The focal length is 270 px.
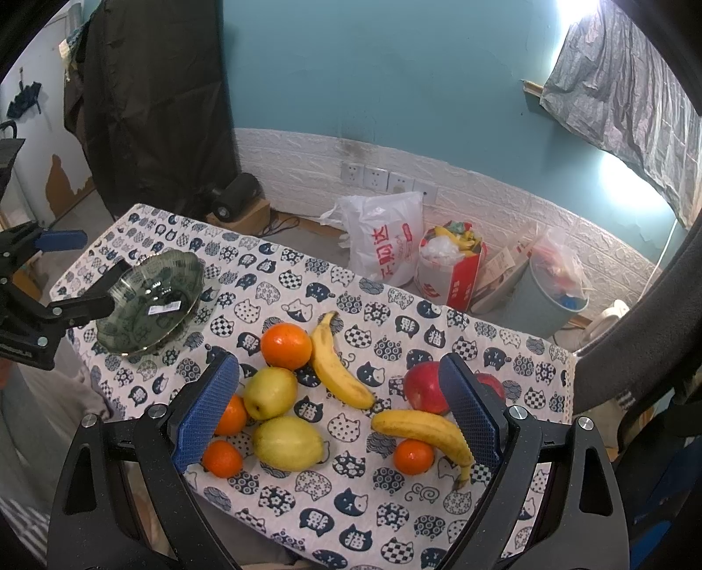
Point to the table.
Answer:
(395,518)

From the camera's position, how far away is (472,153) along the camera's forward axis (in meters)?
0.649

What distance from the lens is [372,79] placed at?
2.029 ft

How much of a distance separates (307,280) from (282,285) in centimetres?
4.2

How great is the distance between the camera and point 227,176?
1038 mm

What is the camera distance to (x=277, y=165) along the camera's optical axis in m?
0.994

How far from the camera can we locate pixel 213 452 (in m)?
0.235

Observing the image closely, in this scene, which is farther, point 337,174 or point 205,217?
point 205,217

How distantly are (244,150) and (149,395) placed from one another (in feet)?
3.349

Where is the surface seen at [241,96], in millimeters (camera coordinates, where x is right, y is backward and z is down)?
(-380, -815, -728)

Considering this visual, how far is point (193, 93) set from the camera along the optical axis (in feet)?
2.222

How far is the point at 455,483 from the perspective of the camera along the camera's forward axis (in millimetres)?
254

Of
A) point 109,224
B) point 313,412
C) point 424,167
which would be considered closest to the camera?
point 313,412

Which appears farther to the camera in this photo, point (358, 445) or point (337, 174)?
point (337, 174)

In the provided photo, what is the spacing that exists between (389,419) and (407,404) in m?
0.061

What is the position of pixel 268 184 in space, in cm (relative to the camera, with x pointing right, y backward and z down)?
(-30.3, -108.1, -42.5)

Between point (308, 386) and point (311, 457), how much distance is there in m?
0.115

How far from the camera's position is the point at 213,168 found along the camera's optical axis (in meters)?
0.947
